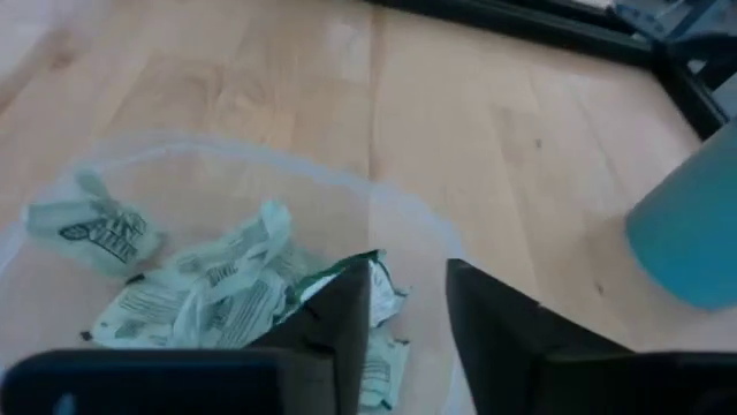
Question: how far to the container @ (198, 179) from the fingertips
Report lengths in inches.
Answer: Something like 5.2 inches.

